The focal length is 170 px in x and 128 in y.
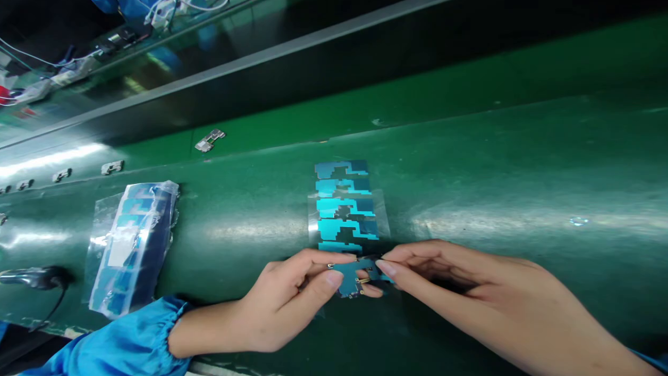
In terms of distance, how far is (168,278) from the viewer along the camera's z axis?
18.0 cm

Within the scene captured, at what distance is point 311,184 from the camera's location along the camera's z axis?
249 millimetres

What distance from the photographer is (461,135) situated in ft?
0.950

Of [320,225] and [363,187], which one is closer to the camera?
[320,225]

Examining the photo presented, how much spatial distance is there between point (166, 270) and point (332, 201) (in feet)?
0.950

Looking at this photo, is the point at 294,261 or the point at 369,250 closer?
the point at 294,261

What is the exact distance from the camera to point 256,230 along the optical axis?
218 millimetres

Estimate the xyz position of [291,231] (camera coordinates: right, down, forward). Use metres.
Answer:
(-0.054, 0.078, 0.223)

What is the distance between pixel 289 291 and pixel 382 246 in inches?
5.02

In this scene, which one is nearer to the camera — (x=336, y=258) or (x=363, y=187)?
(x=336, y=258)

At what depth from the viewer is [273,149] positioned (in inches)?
10.50

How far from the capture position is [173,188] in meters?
0.214

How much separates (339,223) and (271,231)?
9.1 centimetres

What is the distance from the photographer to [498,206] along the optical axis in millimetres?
258

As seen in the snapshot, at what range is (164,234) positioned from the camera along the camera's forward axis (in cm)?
19.3

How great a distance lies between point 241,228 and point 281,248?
0.068 metres

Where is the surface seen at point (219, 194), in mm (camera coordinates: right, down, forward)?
(-180, 13, 234)

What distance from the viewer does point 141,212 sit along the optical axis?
176mm

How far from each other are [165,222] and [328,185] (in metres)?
0.274

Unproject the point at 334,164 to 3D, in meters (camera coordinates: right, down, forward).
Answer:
(-0.001, -0.044, 0.262)

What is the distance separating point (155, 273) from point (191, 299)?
0.082 m
